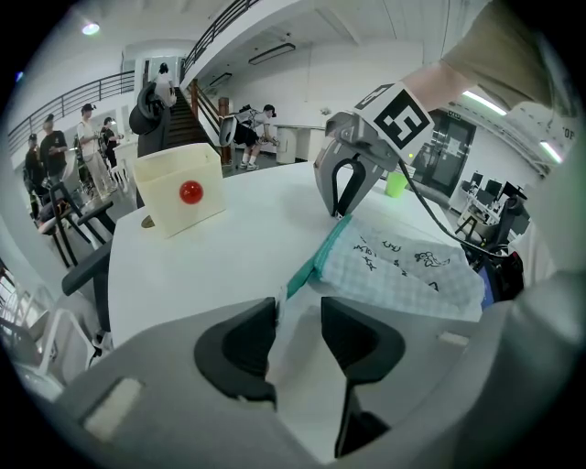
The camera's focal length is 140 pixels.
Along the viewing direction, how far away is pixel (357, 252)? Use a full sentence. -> Pixel (357, 252) sits 14.4 centimeters from the camera.
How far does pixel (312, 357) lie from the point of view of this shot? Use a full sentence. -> The range from the camera to pixel (312, 357) is 7.7 centimeters.
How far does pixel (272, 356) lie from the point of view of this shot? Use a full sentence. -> In this image, the depth of pixel (272, 356) is roughly 7.6 centimeters.
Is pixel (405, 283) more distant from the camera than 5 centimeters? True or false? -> true
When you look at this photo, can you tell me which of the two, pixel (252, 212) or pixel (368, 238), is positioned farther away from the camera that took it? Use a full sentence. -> Between pixel (252, 212) and pixel (368, 238), the object deeper in the scene is pixel (252, 212).
